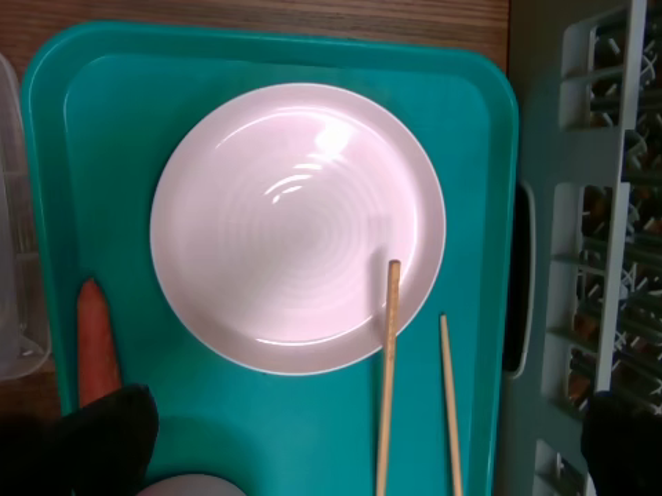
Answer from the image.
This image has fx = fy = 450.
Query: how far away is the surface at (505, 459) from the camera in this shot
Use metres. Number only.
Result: 0.359
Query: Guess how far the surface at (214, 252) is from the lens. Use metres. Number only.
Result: 0.293
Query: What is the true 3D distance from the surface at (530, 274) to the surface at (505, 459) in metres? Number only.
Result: 0.162
